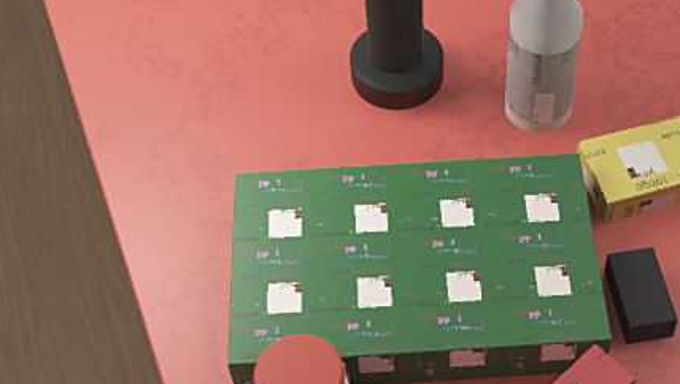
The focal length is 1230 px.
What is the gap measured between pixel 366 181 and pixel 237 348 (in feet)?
0.62

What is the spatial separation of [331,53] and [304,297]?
1.045 ft

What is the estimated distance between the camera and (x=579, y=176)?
105.6cm

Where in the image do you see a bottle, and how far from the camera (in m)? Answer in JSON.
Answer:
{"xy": [544, 49], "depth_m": 1.060}

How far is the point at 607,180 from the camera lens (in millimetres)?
1077

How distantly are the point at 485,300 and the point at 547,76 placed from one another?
0.23 m

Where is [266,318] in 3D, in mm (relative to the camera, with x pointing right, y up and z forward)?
(-59, -101, 998)

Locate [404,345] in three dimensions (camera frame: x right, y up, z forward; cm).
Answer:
(5.1, -12.1, 97.4)

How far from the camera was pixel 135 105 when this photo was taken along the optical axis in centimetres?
120.8

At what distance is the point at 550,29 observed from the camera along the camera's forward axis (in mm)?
1044

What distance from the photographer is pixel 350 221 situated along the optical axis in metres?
1.05

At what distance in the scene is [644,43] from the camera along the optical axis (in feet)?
3.98

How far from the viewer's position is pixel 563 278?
39.31 inches

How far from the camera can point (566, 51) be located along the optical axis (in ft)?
3.50
